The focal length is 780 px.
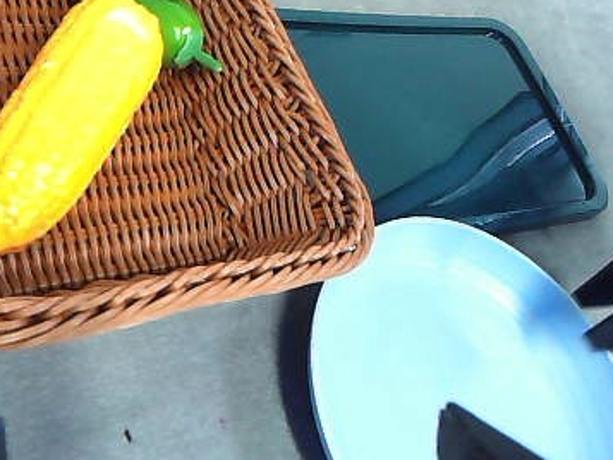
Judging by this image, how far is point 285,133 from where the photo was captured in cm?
36.5

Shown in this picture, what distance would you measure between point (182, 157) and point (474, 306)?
189 mm

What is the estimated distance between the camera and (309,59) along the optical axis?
47.8 centimetres

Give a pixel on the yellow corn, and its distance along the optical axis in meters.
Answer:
[60, 121], 0.294 meters

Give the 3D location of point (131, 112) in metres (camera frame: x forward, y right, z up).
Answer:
(0.323, -0.074, 0.050)

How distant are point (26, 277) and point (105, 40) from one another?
0.338 feet

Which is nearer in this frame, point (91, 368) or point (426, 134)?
point (91, 368)

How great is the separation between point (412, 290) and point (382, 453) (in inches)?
3.84

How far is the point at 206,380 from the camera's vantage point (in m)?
0.338

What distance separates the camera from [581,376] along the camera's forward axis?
1.502 ft

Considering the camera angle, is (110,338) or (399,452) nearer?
(110,338)

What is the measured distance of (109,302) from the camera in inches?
10.10

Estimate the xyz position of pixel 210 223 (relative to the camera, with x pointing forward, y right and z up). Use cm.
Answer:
(36.4, -4.5, 0.3)

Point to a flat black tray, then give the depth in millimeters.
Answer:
(418, 105), 510 millimeters

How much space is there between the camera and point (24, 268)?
0.304m

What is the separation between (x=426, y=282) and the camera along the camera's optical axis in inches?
17.16

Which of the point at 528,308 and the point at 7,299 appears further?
the point at 528,308

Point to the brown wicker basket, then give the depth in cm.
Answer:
(127, 301), 26.2 cm

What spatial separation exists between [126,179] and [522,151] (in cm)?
29.9

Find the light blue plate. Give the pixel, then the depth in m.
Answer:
[469,378], 0.421 m

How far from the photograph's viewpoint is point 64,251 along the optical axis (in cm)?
31.8
